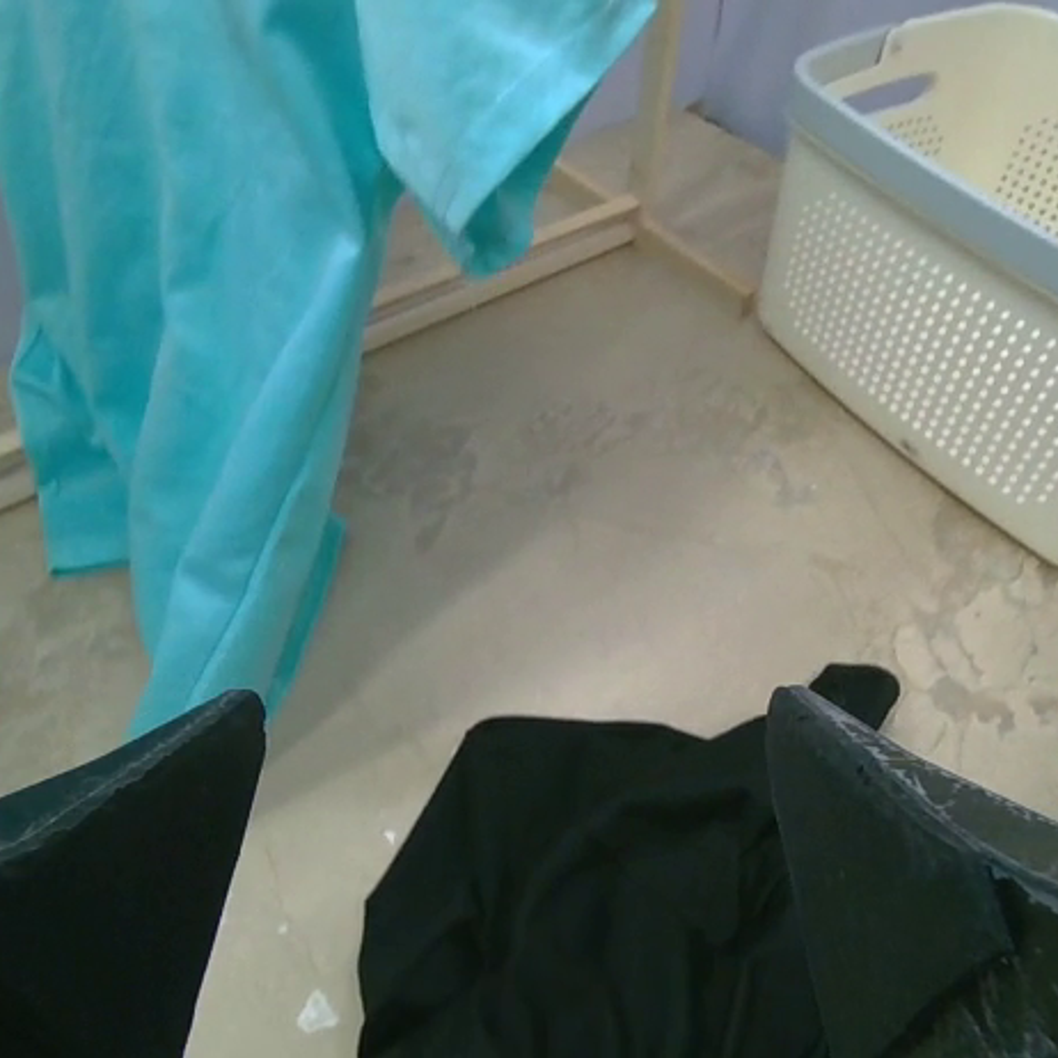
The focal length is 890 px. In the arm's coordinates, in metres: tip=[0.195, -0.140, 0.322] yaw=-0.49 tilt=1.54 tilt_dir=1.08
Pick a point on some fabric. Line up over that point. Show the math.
Fabric: at (202, 161)
Spot straight below the gripper: (510, 1052)
Gap right in the picture ≈ -0.129 m
Gap up in the picture ≈ 0.262 m
Picture right, in the arm's axes = (cos(yaw), sin(yaw)) = (cos(-0.49), sin(-0.49)) = (0.882, -0.471)
Picture up, in the arm's axes = (-sin(yaw), cos(yaw)) = (0.471, 0.882)
Move = gap right · picture right + gap up · picture up = -0.129 · (0.882, -0.471) + 0.262 · (0.471, 0.882) = (0.010, 0.292) m
Goal = tip + move = (0.195, -0.140) + (0.010, 0.292) = (0.205, 0.152) m
Distance to move = √(0.010² + 0.292²) = 0.292 m
Lined up before moving (within 0.02 m)? 0.292 ≥ 0.02, so no
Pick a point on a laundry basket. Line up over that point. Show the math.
Laundry basket: at (1027, 275)
Spot straight below the gripper: (510, 1052)
Gap right in the picture ≈ 0.263 m
Gap up in the picture ≈ 0.343 m
Picture right, in the arm's axes = (cos(yaw), sin(yaw)) = (cos(-0.49), sin(-0.49)) = (0.882, -0.471)
Picture up, in the arm's axes = (-sin(yaw), cos(yaw)) = (0.471, 0.882)
Move = gap right · picture right + gap up · picture up = 0.263 · (0.882, -0.471) + 0.343 · (0.471, 0.882) = (0.394, 0.179) m
Goal = tip + move = (0.195, -0.140) + (0.394, 0.179) = (0.589, 0.039) m
Distance to move = √(0.394² + 0.179²) = 0.433 m
Lined up before moving (within 0.02 m)? 0.433 ≥ 0.02, so no
